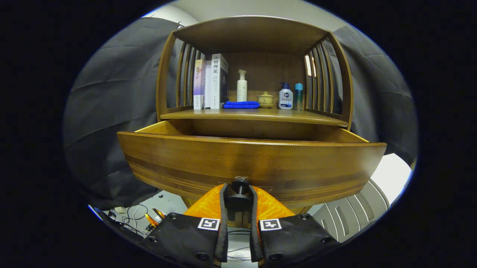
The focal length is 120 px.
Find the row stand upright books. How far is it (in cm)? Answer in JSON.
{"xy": [214, 82], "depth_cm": 40.5}
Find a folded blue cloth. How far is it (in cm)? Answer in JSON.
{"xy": [241, 105], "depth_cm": 43.9}
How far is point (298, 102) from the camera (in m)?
0.477
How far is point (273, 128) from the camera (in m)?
0.416
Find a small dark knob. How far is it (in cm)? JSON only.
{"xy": [240, 182], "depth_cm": 13.9}
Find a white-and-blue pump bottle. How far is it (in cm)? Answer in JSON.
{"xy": [286, 97], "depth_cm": 47.3}
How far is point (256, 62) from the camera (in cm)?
50.6
